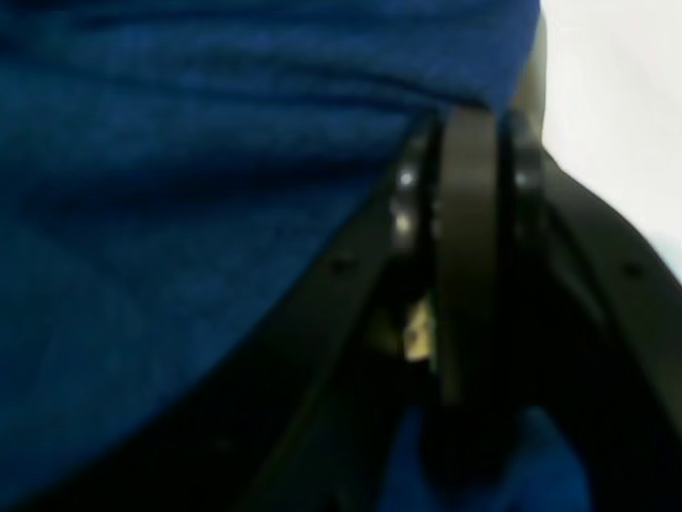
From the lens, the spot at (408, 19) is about 13 cm away.
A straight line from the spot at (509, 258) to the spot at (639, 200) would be 7 cm long.
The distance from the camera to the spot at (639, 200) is 15 cm.
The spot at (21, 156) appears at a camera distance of 15 cm.
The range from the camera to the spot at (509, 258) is 9 cm.
